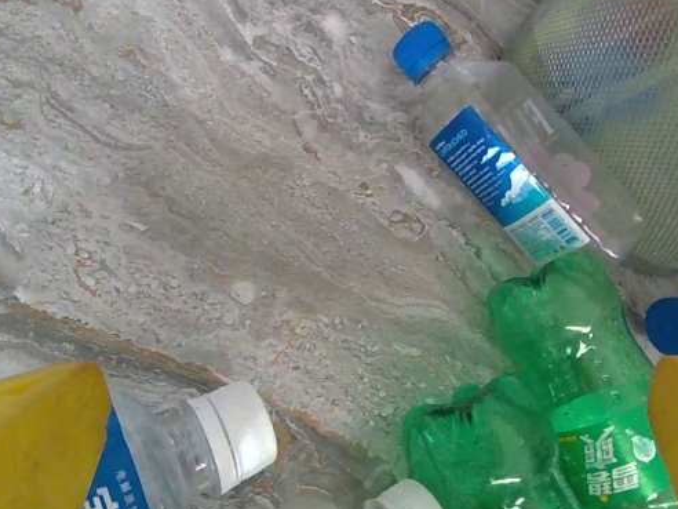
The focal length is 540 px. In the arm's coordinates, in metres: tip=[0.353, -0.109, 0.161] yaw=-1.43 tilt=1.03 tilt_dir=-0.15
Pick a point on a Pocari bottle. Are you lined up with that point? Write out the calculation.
Pocari bottle: at (190, 448)
Where the gripper would land if lowered vertically: (242, 436)
Error right in the image: about -0.015 m
Error up in the image: about -0.005 m
Image right, in the arm's axes = (cos(yaw), sin(yaw)) = (cos(-1.43), sin(-1.43)) = (0.140, -0.990)
Image up, in the arm's axes = (-sin(yaw), cos(yaw)) = (0.990, 0.140)
Move = error right * image right + error up * image up = -0.015 * (0.140, -0.990) + (-0.005) * (0.990, 0.140) = (-0.007, 0.014) m
Goal = tip + move = (0.353, -0.109) + (-0.007, 0.014) = (0.346, -0.095) m
Distance to move = sqrt((-0.007)^2 + 0.014^2) = 0.016 m
Lined up (within 0.02 m)? 0.016 < 0.02, so yes
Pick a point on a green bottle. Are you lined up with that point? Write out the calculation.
Green bottle: at (481, 451)
Where the gripper would land if lowered vertically: (242, 436)
Error right in the image: about 0.088 m
Error up in the image: about -0.002 m
Image right, in the arm's axes = (cos(yaw), sin(yaw)) = (cos(-1.43), sin(-1.43)) = (0.140, -0.990)
Image up, in the arm's axes = (-sin(yaw), cos(yaw)) = (0.990, 0.140)
Move = error right * image right + error up * image up = 0.088 * (0.140, -0.990) + (-0.002) * (0.990, 0.140) = (0.010, -0.087) m
Goal = tip + move = (0.353, -0.109) + (0.010, -0.087) = (0.363, -0.196) m
Distance to move = sqrt(0.010^2 + (-0.087)^2) = 0.088 m
Lined up (within 0.02 m)? 0.088 >= 0.02, so no
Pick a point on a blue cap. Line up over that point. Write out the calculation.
Blue cap: at (423, 44)
Where the gripper would land if lowered vertically: (242, 436)
Error right in the image: about 0.075 m
Error up in the image: about 0.195 m
Image right, in the arm's axes = (cos(yaw), sin(yaw)) = (cos(-1.43), sin(-1.43)) = (0.140, -0.990)
Image up, in the arm's axes = (-sin(yaw), cos(yaw)) = (0.990, 0.140)
Move = error right * image right + error up * image up = 0.075 * (0.140, -0.990) + 0.195 * (0.990, 0.140) = (0.204, -0.047) m
Goal = tip + move = (0.353, -0.109) + (0.204, -0.047) = (0.557, -0.156) m
Distance to move = sqrt(0.204^2 + (-0.047)^2) = 0.209 m
Lined up to begin with (within 0.02 m)? 0.209 >= 0.02, so no
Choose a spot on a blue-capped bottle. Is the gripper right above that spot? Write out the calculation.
Blue-capped bottle: at (491, 127)
Where the gripper would land if lowered vertically: (242, 436)
Error right in the image: about 0.105 m
Error up in the image: about 0.144 m
Image right, in the arm's axes = (cos(yaw), sin(yaw)) = (cos(-1.43), sin(-1.43)) = (0.140, -0.990)
Image up, in the arm's axes = (-sin(yaw), cos(yaw)) = (0.990, 0.140)
Move = error right * image right + error up * image up = 0.105 * (0.140, -0.990) + 0.144 * (0.990, 0.140) = (0.157, -0.084) m
Goal = tip + move = (0.353, -0.109) + (0.157, -0.084) = (0.510, -0.193) m
Distance to move = sqrt(0.157^2 + (-0.084)^2) = 0.178 m
Lined up (within 0.02 m)? 0.178 >= 0.02, so no
